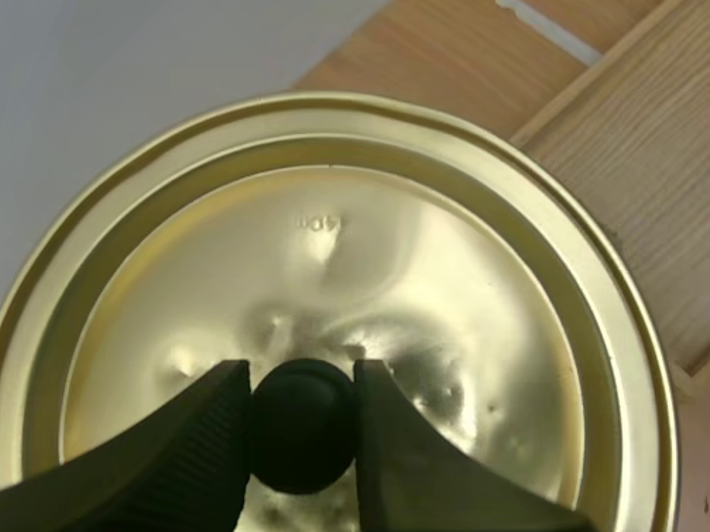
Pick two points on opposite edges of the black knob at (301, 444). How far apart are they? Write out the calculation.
Physical size ≈ 2.8 cm
Edge pixels: (301, 359), (301, 494)
Size in pixels = 494 − 359 = 135 px
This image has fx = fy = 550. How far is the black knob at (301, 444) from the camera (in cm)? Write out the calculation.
Distance = focal length × physical size ÷ size in pixels = 550 × 2.8 ÷ 135 = 11.4 cm
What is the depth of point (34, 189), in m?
0.401
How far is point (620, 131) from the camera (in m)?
0.321
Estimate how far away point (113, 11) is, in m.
0.442
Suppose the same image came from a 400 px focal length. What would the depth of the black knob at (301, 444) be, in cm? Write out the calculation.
Distance = focal length × physical size ÷ size in pixels = 400 × 2.8 ÷ 135 = 8.3 cm
